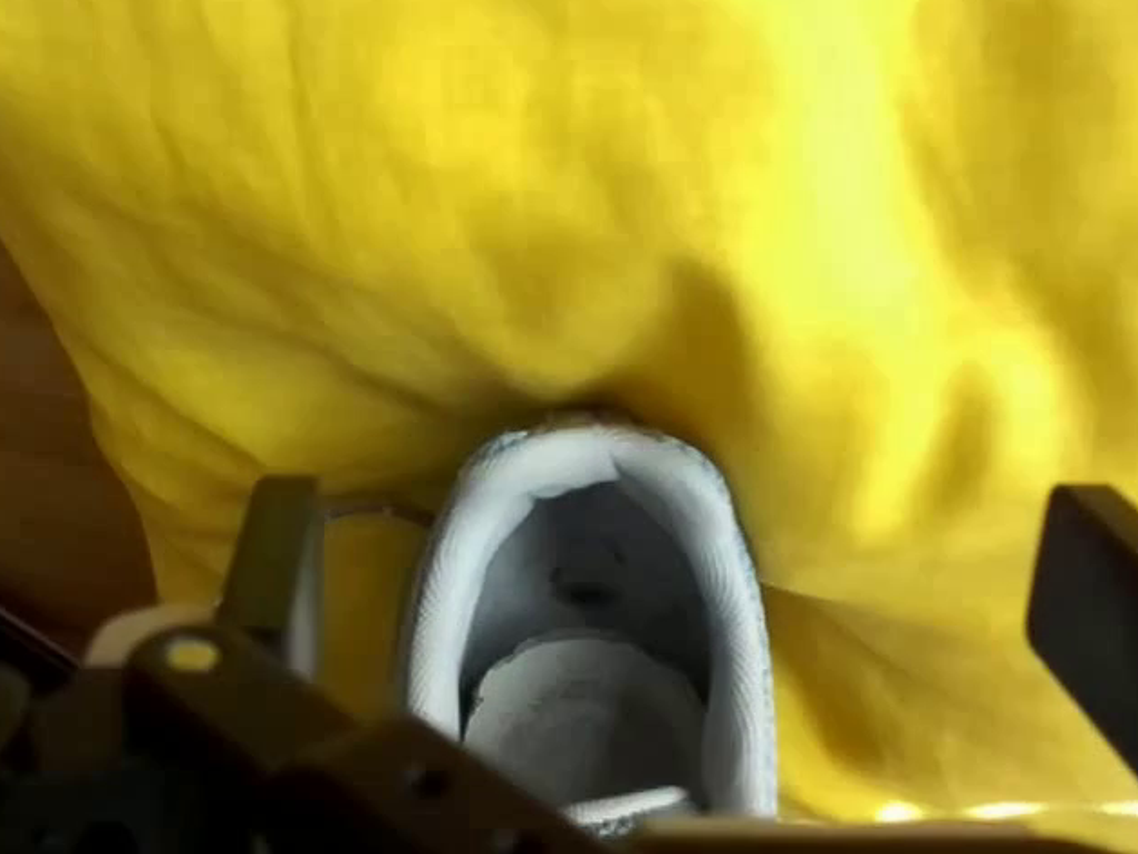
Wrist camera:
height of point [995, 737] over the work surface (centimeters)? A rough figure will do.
13

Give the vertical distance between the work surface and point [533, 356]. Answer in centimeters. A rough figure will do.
13

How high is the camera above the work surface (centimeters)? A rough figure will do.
35

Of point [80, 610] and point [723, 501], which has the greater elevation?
point [723, 501]

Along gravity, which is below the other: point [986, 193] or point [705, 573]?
point [986, 193]

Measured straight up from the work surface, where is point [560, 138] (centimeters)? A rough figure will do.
14

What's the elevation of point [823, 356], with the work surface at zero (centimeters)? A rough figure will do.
15

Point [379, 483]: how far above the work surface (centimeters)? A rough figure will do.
11

